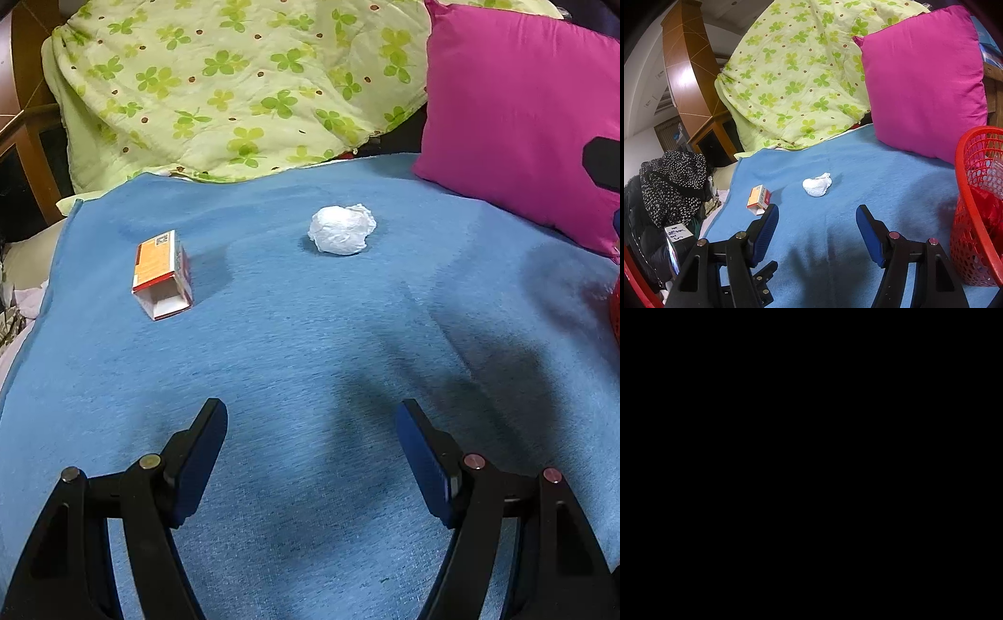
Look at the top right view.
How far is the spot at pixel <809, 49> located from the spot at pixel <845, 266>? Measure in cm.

107.7 cm

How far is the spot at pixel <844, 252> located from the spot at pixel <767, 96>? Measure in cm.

99.1 cm

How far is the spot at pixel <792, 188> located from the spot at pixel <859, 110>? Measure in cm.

58.6 cm

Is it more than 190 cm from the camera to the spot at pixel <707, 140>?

no

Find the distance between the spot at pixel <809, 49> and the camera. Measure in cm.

72.3 cm

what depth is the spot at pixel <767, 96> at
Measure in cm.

87.8 cm

